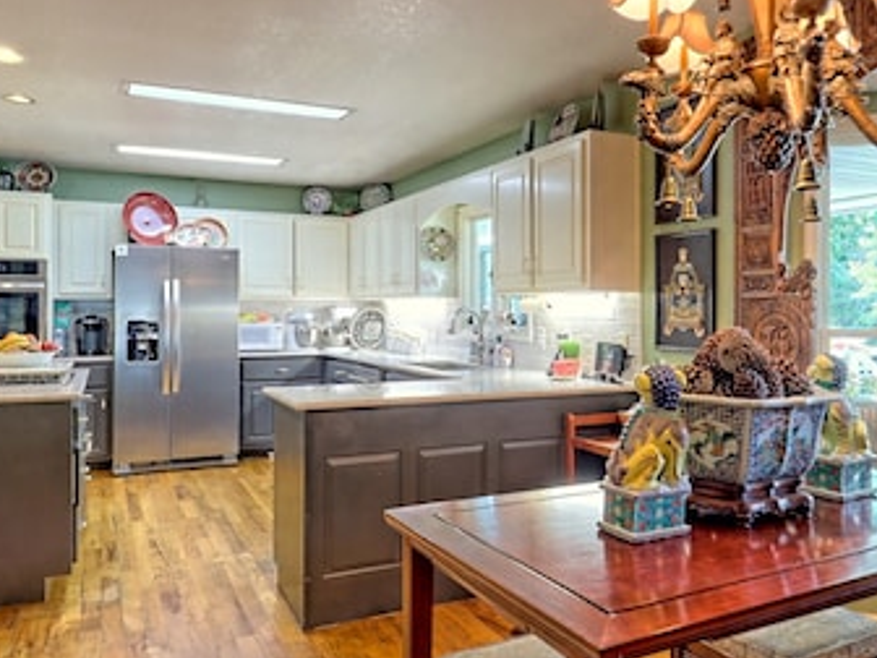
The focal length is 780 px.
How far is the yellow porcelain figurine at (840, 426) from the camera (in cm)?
187.4
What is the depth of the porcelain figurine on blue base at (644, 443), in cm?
158.1
